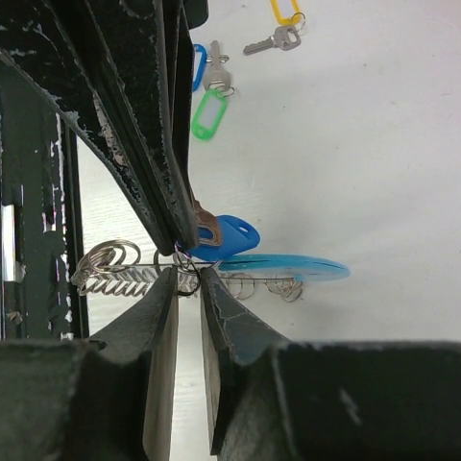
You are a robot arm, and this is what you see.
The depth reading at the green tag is 0.332 m.
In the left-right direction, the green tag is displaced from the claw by 0.017 m to the right.
